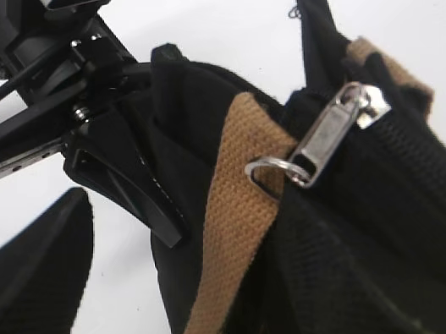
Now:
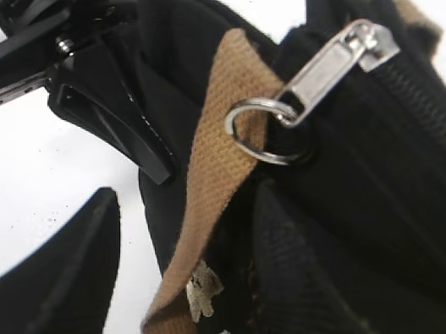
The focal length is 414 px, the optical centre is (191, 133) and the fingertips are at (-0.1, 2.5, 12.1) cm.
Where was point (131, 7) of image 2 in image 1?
[144, 76]
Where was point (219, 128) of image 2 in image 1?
[234, 183]
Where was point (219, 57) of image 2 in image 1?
[230, 118]
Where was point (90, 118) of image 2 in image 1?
[104, 182]
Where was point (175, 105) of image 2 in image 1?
[186, 166]
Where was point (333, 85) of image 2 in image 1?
[337, 144]
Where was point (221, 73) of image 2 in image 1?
[233, 133]
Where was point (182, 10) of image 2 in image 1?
[193, 78]
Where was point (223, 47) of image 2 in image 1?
[234, 109]
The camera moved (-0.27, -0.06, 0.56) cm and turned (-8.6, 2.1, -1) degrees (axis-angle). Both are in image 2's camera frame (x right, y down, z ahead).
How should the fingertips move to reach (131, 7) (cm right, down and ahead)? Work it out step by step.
Match in image 1: (144, 76)
Lens distortion: small
Corrected for the turn = (144, 76) rotated by (8.6, -2.1, 1) degrees = (128, 9)
Shift in x = 128 - 131 = -3 px, too small to triangulate
Depth ≈ 22.5 cm
Right of the camera = (x - centre x) * depth / focal length = (131 - 191) * 22.5 / 414 = -3.3 cm
Down from the camera = (y - centre y) * depth / focal length = (7 - 133) * 22.5 / 414 = -6.8 cm
Offset = (right, down, depth) - fingertips = (-3.3, -6.8, 22.5) - (-0.1, 2.5, 12.1) = (-3.2, -9.3, 10.4) cm
Is that point where the fingertips would close? no
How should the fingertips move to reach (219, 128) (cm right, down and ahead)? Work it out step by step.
Match in image 1: (234, 183)
Lens distortion: small
Corrected for the turn = (234, 183) rotated by (8.6, -2.1, 1) degrees = (218, 121)
Shift in y = 121 - 128 = -7 px, too small to triangulate
Depth ≈ 14.7 cm
Right of the camera = (x - centre x) * depth / focal length = (219 - 191) * 14.7 / 414 = 1.0 cm
Down from the camera = (y - centre y) * depth / focal length = (128 - 133) * 14.7 / 414 = -0.2 cm
Offset = (right, down, depth) - fingertips = (1.0, -0.2, 14.7) - (-0.1, 2.5, 12.1) = (1.1, -2.7, 2.6) cm
Is that point where the fingertips would close? no
